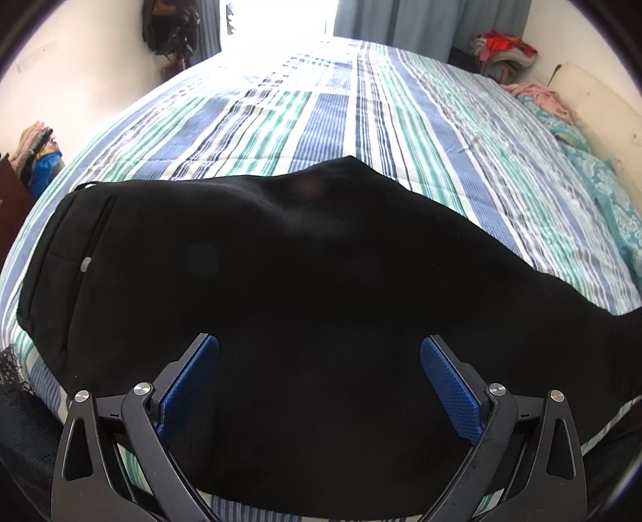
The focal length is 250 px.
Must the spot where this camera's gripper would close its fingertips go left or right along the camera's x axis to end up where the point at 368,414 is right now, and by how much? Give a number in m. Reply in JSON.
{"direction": "right", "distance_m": 0.028}

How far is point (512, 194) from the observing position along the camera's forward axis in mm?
282

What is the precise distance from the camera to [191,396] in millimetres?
78

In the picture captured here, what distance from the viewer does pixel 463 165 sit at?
0.296 metres

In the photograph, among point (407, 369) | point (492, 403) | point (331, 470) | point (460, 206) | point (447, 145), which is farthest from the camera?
point (447, 145)

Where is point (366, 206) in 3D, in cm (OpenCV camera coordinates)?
(3.5, -4.3, 17.6)

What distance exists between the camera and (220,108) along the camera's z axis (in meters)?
0.334

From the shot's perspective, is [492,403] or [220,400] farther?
[220,400]

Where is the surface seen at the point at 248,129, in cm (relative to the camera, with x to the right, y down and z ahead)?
(-9.3, -18.4, 29.0)

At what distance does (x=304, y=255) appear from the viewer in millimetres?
159

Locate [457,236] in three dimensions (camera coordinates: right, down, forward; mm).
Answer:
(111, -23, 175)

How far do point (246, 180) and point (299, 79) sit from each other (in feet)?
1.393

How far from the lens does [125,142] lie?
0.281 meters

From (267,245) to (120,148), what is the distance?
35.8cm

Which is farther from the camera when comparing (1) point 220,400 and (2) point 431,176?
(2) point 431,176

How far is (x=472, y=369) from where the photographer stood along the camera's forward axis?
7.5 centimetres

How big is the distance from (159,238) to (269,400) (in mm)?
120

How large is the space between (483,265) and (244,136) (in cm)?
30.7

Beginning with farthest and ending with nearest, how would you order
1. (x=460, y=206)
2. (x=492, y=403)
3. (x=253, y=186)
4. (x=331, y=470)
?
(x=460, y=206)
(x=253, y=186)
(x=331, y=470)
(x=492, y=403)

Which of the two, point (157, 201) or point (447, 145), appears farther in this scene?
point (447, 145)

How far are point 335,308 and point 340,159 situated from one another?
12.3 cm

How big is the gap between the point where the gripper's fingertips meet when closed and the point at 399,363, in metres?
0.053

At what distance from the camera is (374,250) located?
171mm

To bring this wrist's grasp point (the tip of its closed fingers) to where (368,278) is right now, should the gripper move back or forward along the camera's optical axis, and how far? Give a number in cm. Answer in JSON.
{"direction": "forward", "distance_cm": 2.9}

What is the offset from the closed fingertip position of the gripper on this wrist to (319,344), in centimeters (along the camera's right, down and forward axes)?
(0.1, 0.9, 0.4)

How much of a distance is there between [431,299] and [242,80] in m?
0.568

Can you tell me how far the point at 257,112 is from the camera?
322mm
